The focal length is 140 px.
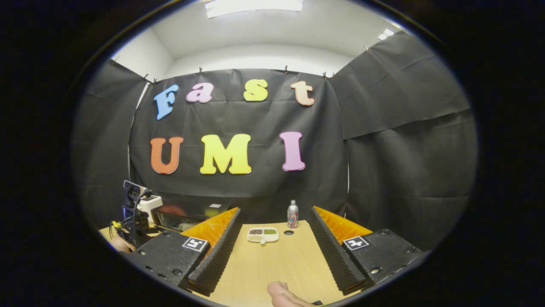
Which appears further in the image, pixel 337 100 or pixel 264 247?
pixel 337 100

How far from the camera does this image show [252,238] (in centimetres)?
56.4

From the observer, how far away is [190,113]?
2.823 ft

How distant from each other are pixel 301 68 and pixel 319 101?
0.511 metres

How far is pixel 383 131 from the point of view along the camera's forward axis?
2.004 feet

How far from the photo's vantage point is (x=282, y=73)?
102.0 cm

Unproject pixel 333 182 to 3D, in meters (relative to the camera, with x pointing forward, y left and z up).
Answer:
(0.948, -0.453, -0.219)

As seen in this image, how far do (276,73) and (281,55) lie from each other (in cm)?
39.0

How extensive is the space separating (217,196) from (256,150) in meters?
0.439

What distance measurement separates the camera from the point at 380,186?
63.6 centimetres

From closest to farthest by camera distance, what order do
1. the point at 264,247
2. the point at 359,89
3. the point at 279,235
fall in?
the point at 264,247 → the point at 279,235 → the point at 359,89

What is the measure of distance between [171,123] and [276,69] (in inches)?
40.32

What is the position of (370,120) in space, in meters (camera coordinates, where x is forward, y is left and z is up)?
(0.703, -0.634, 0.269)

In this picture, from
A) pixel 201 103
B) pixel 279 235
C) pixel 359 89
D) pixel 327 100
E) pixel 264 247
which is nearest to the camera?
pixel 264 247

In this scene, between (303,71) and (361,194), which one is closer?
(361,194)

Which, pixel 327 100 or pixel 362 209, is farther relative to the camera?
pixel 327 100

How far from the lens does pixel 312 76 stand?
104.7cm

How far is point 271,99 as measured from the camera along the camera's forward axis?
98.9cm

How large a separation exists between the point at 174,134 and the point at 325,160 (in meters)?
1.158

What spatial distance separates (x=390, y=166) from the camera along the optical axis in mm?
566

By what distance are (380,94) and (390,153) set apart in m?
0.414

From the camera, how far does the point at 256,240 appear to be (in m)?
0.548

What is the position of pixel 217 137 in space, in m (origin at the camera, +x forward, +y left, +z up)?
(0.880, 0.378, 0.144)
